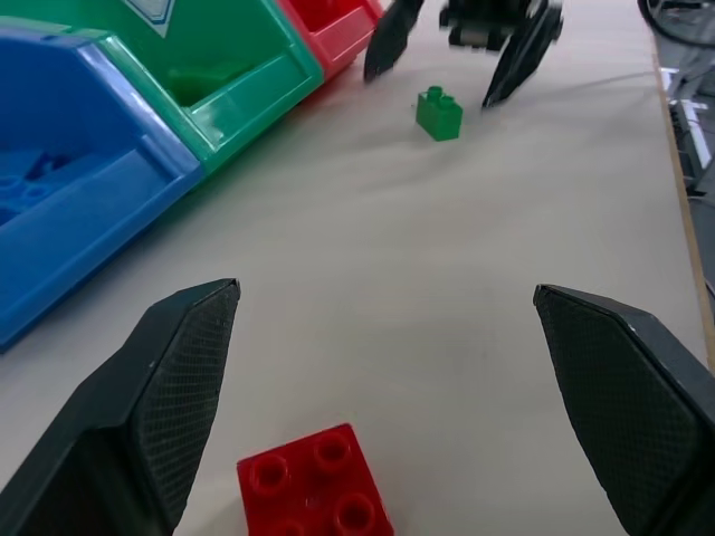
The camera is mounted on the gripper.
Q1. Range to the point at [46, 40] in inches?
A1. ~7.1in

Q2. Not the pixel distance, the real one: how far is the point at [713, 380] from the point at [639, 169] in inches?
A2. ~8.9in

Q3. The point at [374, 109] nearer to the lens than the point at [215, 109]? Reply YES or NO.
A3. NO

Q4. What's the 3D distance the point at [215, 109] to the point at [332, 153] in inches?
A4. ~3.0in

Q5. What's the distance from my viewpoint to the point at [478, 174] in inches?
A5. ~9.7in

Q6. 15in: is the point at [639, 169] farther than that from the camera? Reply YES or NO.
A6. NO

